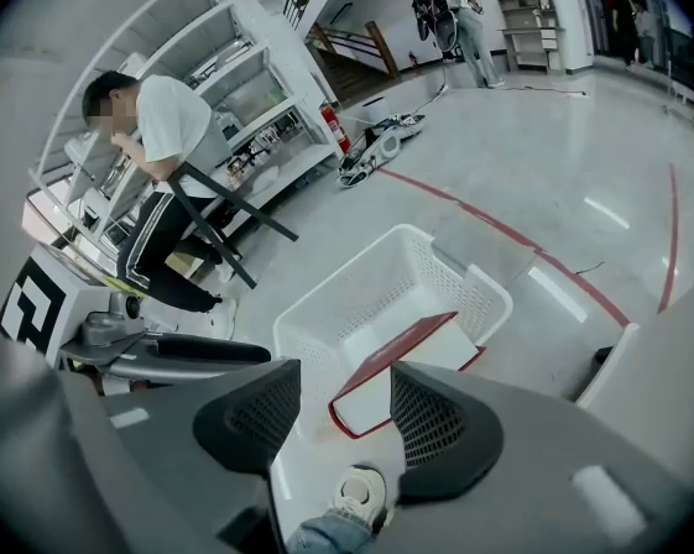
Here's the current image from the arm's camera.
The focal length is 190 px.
Input: Range to the spot at pixel (471, 161)?
(A) 5.8 inches (B) 2.7 inches (C) 26.5 inches (D) 12.4 inches
Output: (C)
Input: Which object lies further away from the lens, the spot at pixel (491, 140) or the spot at pixel (371, 280)?
(A) the spot at pixel (491, 140) (B) the spot at pixel (371, 280)
Output: (A)
Input: What's the depth to the spot at pixel (344, 239)?
(A) 30.8 inches (B) 17.4 inches
Output: (A)
Input: Out of the spot at pixel (329, 130) and the spot at pixel (427, 145), which is closer in?
(A) the spot at pixel (329, 130) (B) the spot at pixel (427, 145)
Output: (B)
Input: Are the camera and the spot at pixel (308, 391) separated by more than 20 inches?
(A) Yes (B) No
Output: (B)
Input: Compute the norm of the vector from the spot at pixel (471, 161) to the spot at pixel (371, 280).
(A) 77.5 inches (B) 48.7 inches (C) 30.6 inches (D) 123.4 inches
Output: (C)
Input: What is the Euclidean distance between the spot at pixel (308, 391) and the spot at pixel (491, 140)?
(A) 50.2 inches (B) 31.9 inches
Output: (A)
